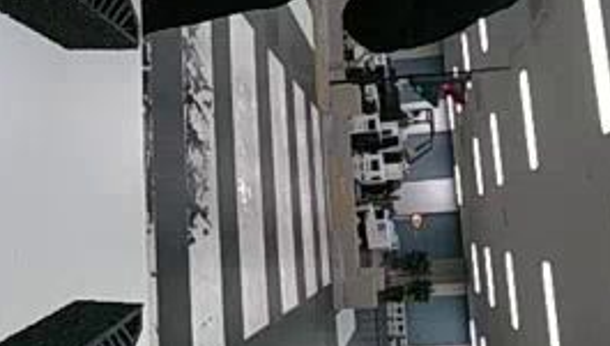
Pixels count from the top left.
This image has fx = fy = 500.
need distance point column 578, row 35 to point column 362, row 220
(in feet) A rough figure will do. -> The distance is about 18 feet.
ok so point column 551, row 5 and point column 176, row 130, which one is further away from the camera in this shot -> Point column 551, row 5 is more distant.
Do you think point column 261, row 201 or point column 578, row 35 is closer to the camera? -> Point column 261, row 201 is the nearer one.
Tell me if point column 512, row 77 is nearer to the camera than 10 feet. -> No
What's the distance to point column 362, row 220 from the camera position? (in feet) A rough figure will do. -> I'd estimate 31 feet.
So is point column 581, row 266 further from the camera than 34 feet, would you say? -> No
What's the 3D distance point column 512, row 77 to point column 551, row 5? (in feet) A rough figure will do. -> Best guess: 7 feet.
